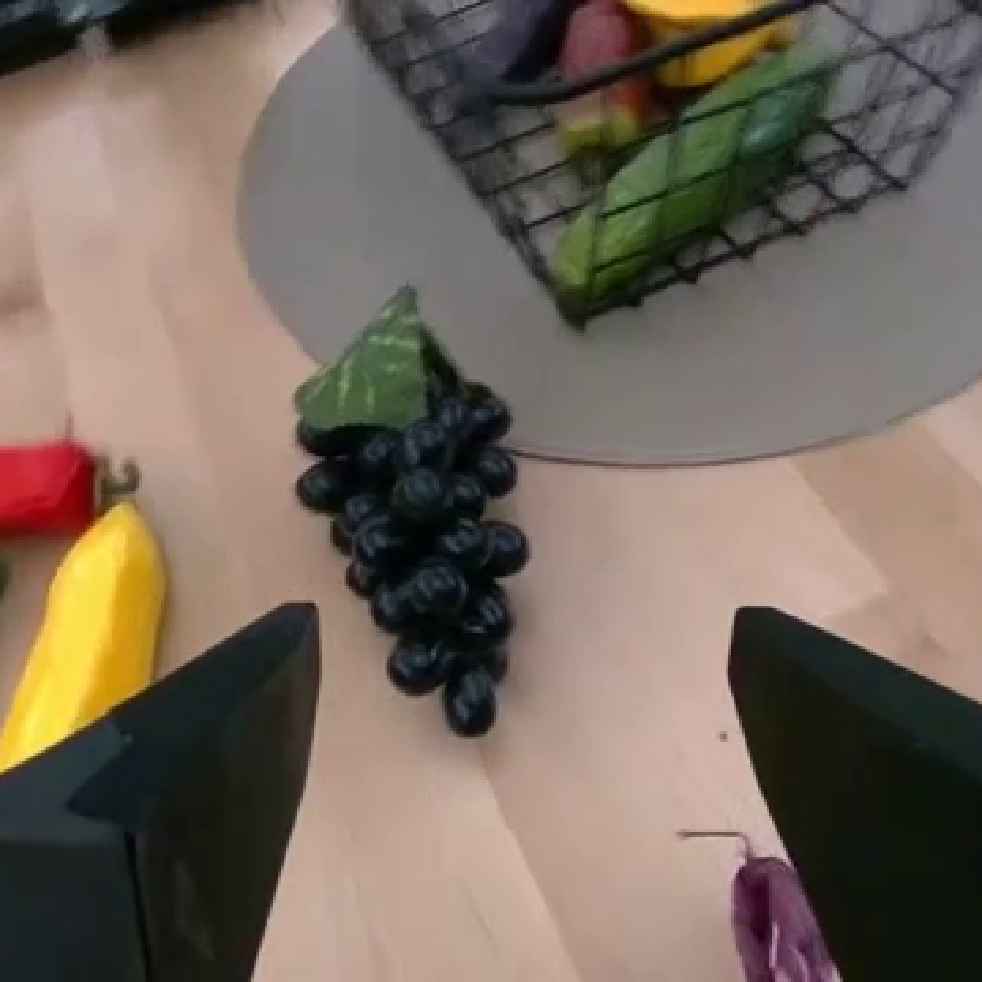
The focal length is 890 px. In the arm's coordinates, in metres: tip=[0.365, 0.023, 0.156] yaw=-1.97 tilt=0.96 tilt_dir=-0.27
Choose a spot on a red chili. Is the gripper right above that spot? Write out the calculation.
Red chili: at (4, 489)
Going straight down, the gripper lands at: (586, 882)
Gap right in the picture ≈ -0.190 m
Gap up in the picture ≈ 0.125 m
Picture right, in the arm's axes = (cos(yaw), sin(yaw)) = (cos(-1.97), sin(-1.97)) = (-0.389, -0.921)
Picture up, in the arm's axes = (-sin(yaw), cos(yaw)) = (0.921, -0.389)
Move = gap right × picture right + gap up × picture up = -0.190 × (-0.389, -0.921) + 0.125 × (0.921, -0.389) = (0.189, 0.126) m
Target = tip + move = (0.365, 0.023) + (0.189, 0.126) = (0.554, 0.149) m
Length of the move = √(0.189² + 0.126²) = 0.227 m
Lined up (within 0.02 m)? 0.227 ≥ 0.02, so no
